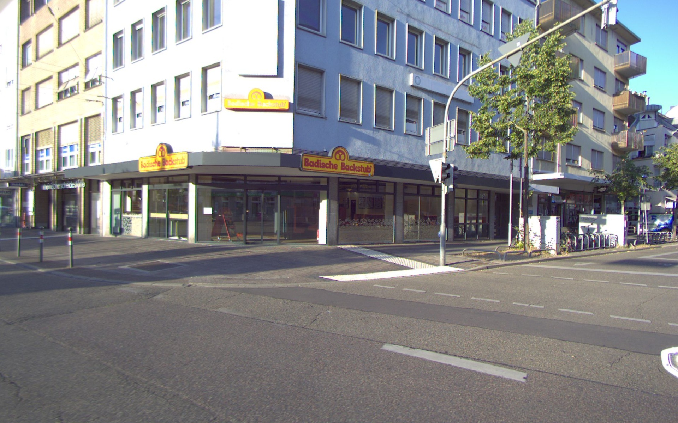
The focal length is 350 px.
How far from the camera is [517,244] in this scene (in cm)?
1519

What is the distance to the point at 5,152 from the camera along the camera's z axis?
1056 inches

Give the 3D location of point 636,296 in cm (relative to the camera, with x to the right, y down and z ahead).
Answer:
(566, 152, 667)

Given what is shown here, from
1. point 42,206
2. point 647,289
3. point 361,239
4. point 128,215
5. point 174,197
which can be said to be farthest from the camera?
point 42,206

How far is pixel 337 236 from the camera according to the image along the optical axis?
14137 mm

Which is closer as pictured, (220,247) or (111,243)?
(220,247)

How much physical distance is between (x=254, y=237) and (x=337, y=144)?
20.1ft

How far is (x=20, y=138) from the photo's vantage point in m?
24.9

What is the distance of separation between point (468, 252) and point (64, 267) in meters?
13.1

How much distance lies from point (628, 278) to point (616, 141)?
25.9m

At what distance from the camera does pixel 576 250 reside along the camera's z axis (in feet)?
47.1

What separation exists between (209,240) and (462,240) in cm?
1235

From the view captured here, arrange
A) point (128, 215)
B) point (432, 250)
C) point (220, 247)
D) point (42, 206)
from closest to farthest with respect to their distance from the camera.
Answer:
point (220, 247) → point (432, 250) → point (128, 215) → point (42, 206)

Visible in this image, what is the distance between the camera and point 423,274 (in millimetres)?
8994

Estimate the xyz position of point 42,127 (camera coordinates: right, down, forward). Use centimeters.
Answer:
(-1911, -535, 2224)

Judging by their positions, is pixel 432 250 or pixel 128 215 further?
pixel 128 215

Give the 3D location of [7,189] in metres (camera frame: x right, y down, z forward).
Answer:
(-22.62, -1.64, 23.58)

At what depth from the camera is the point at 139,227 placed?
15.9m

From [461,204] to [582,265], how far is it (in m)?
10.7

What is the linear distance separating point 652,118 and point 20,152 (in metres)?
59.0

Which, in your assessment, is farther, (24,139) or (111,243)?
(24,139)

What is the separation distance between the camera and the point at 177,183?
14167 mm

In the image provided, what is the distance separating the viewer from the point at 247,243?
13725 millimetres
